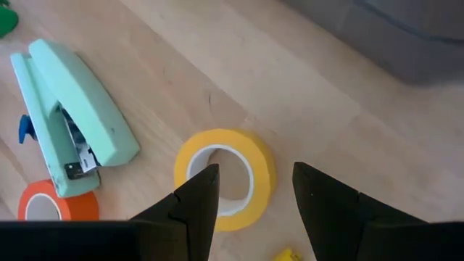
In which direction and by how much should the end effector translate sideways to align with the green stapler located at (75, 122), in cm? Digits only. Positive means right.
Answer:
-12.7
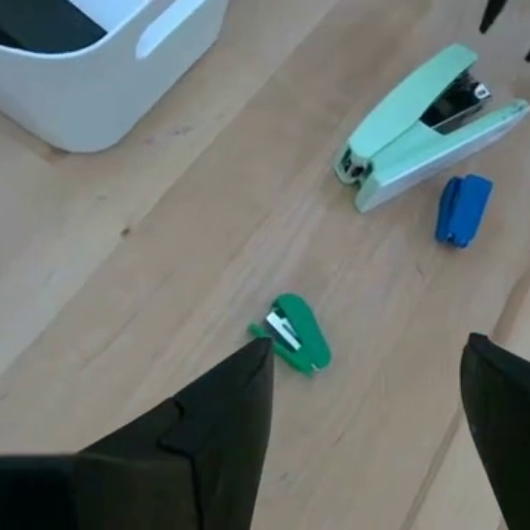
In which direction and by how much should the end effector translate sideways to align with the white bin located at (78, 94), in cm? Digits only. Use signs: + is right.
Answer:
-10.3
